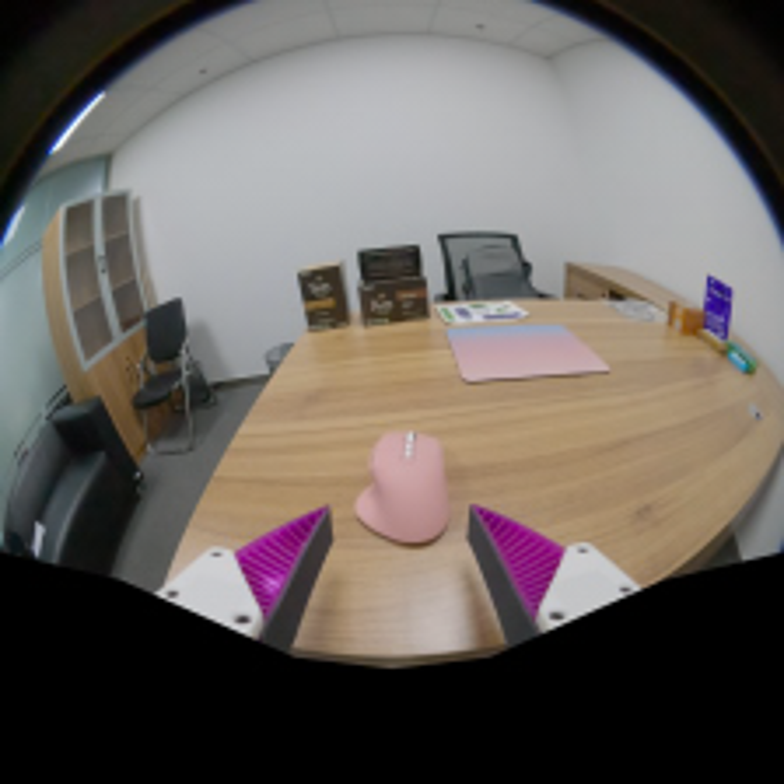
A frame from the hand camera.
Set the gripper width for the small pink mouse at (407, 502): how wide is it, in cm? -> ~6.1cm.
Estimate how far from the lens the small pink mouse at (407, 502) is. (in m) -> ~0.231m.
